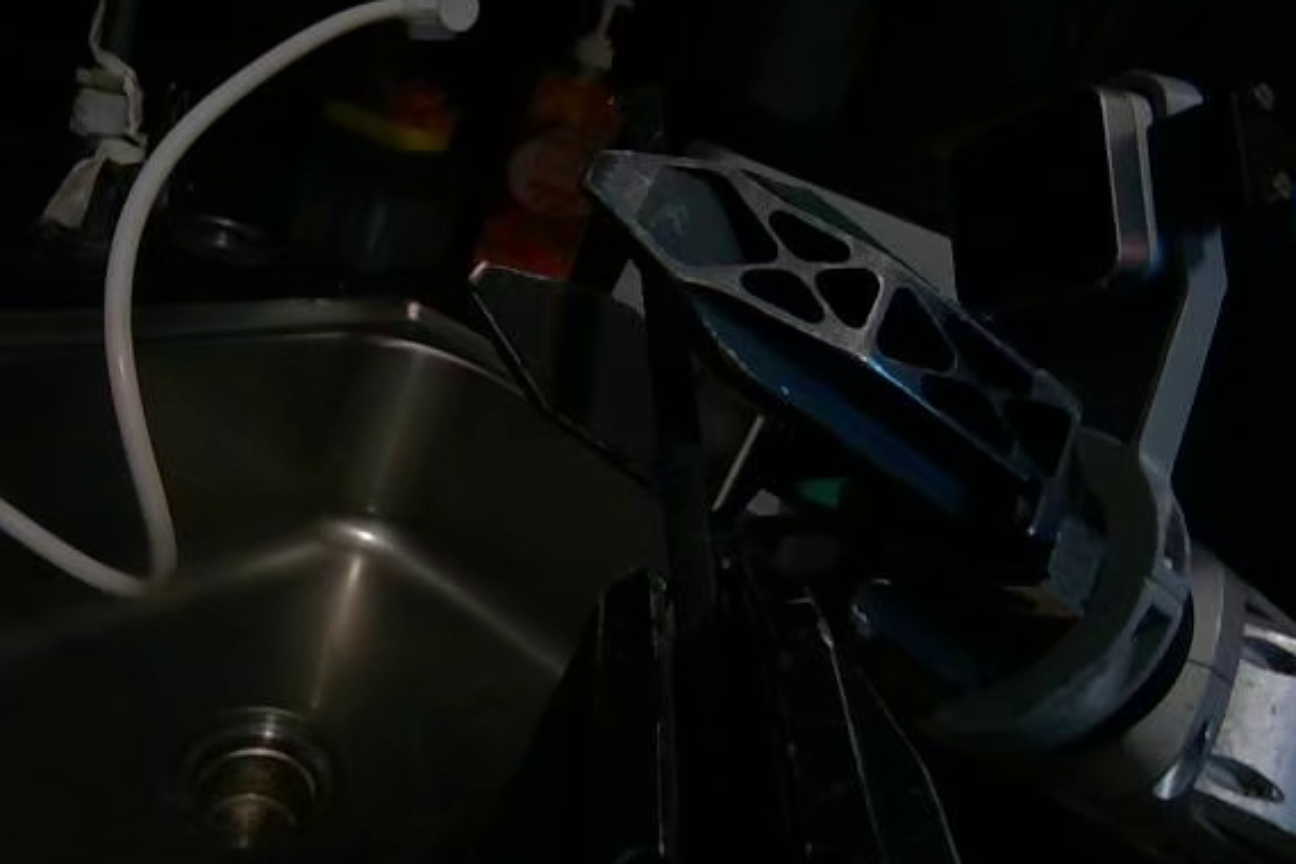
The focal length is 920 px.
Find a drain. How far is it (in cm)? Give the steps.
Position in the image: (255, 778)
Opposite edges: (201, 829), (309, 738)
Size in pixels = √((309 - 201)² + (829 - 738)²) = 141 px
Actual size ≈ 8.1 cm
Distance = focal length · actual size / size in pixels = 920 · 8.1 / 141 = 52.9 cm
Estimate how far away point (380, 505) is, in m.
0.727
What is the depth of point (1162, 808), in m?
0.145
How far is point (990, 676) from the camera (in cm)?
14.3
